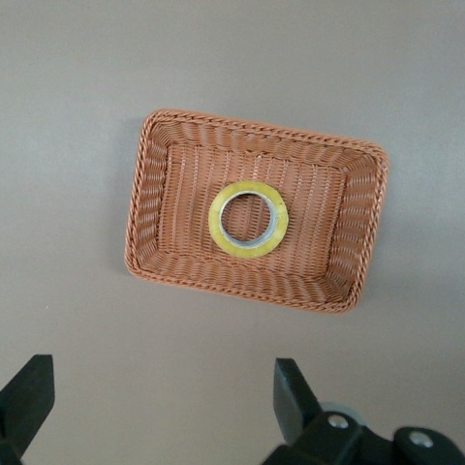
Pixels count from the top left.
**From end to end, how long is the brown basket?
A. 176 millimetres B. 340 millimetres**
B. 340 millimetres

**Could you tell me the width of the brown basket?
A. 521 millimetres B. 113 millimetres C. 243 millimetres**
C. 243 millimetres

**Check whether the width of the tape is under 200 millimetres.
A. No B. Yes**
B. Yes

